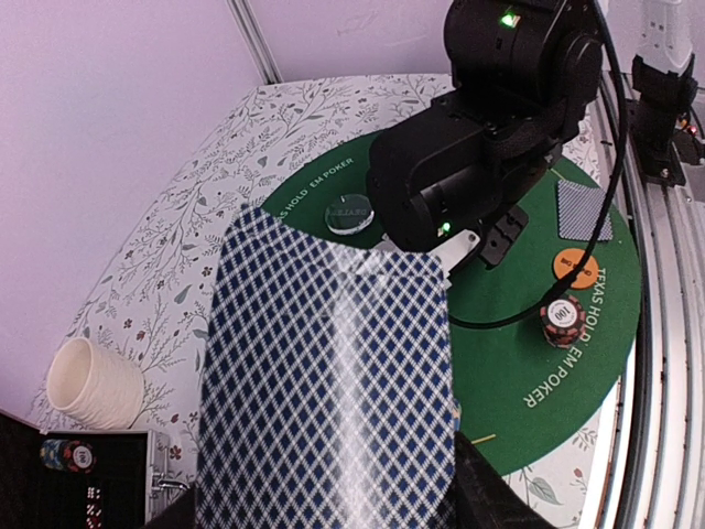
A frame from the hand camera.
<question>Given pixel (279, 336) and pixel (635, 225), return the one farther from the camera. Tell me briefly.</question>
<answer>Looks like pixel (635, 225).</answer>
<question>What's the camera's distance to pixel (93, 423)? No need to be exact. Tell me briefly.</question>
<answer>320 mm, roughly.</answer>
<question>Please determine whether pixel (636, 213) is closer to the camera than pixel (291, 357).</question>
<answer>Nope</answer>
<question>Distance of pixel (114, 454) from the lens? No need to be exact. Tell me briefly.</question>
<answer>About 316 mm.</answer>
<question>Would you say pixel (584, 84) lies more than 98 mm from where the camera is?</question>
<answer>Yep</answer>
<question>Checking: how far is pixel (291, 357) from pixel (636, 213)? No need to be exact. Tell me briefly.</question>
<answer>461 mm or so.</answer>
